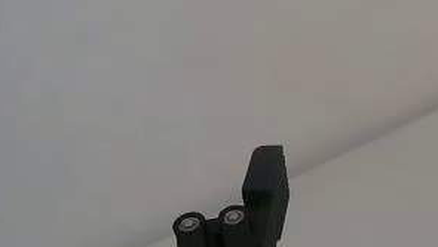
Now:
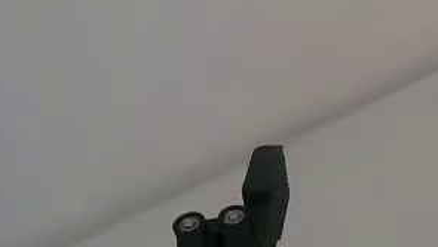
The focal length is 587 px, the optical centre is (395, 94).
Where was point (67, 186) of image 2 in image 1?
[138, 200]
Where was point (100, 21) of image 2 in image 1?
[173, 53]
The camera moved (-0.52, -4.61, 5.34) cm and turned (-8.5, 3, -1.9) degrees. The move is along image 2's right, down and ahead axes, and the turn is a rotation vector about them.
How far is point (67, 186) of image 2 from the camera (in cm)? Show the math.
Same point in image 1: (138, 200)
Lens distortion: small
Corrected for the turn = (138, 200) rotated by (8.5, -3, 1.9) degrees = (103, 104)
Shift in y = 104 - 186 = -82 px
Pixels from centre = 104 - 94 = 10 px
Depth = (focal length · move down - pixels from centre · move ahead) / shift = (587 · (-4.61) - 10 · 5.34) / (-82) = (-2706.07 - 53.4) / (-82) = -2759.47 / (-82) = 33.7 cm
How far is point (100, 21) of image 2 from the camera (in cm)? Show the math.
Same point in image 1: (173, 53)
Lens distortion: small
Corrected for the turn = (173, 53) rotated by (8.5, -3, 1.9) degrees = (135, -46)
Shift in y = -46 - 21 = -67 px
Pixels from centre = -46 - 94 = -140 px
Depth = (focal length · move down - pixels from centre · move ahead) / shift = (587 · (-4.61) - (-140) · 5.34) / (-67) = (-2706.07 - (-747.6)) / (-67) = -1958.47 / (-67) = 29.2 cm
